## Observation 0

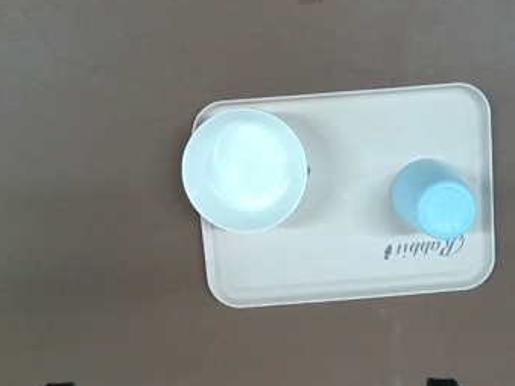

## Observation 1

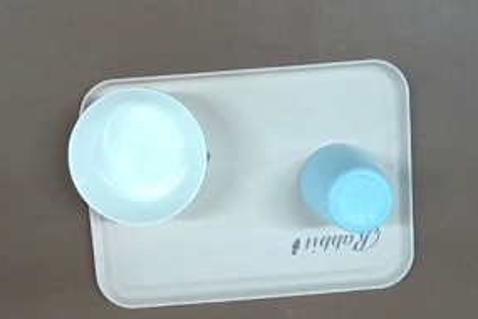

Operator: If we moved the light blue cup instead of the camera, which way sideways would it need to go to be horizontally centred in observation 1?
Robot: Left.
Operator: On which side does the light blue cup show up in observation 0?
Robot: Right.
